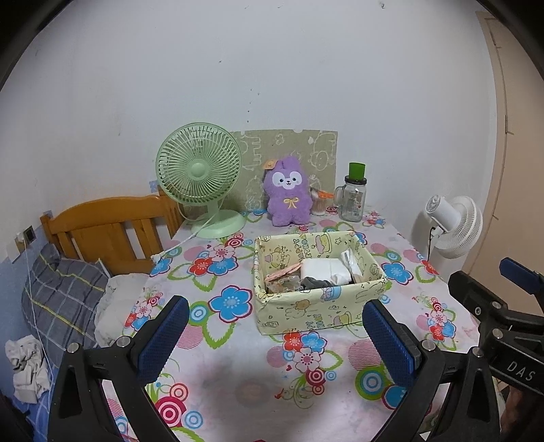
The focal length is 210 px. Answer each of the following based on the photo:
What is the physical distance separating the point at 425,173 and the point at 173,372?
1058 millimetres

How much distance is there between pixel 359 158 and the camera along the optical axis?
0.676 metres

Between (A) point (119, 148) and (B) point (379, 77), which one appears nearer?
(B) point (379, 77)

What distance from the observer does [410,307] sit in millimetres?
326

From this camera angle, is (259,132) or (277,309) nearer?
(277,309)

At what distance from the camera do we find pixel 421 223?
0.831 meters

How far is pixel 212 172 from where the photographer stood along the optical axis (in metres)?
0.457

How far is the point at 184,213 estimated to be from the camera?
28.59 inches

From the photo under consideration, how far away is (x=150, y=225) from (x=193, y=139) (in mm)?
447

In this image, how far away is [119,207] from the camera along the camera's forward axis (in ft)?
2.117

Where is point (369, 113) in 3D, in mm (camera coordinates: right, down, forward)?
(336, -440, 592)

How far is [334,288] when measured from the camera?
0.263m

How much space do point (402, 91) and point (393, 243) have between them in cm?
59.2

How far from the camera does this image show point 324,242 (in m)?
0.397

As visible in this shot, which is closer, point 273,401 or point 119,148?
point 273,401

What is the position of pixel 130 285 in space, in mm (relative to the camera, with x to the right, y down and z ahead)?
(-442, 145, 518)

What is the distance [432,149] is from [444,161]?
112 mm

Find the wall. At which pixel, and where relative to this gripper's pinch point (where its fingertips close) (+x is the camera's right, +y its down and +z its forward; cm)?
(272, 68), offset (-0.7, -57.3, 37.2)

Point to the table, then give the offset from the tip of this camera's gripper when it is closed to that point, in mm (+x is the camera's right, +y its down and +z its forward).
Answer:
[244,384], offset (-41, 167, 106)

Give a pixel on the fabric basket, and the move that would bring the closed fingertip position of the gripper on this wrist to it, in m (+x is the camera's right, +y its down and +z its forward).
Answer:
[305,314], offset (0.045, 0.075, 0.153)
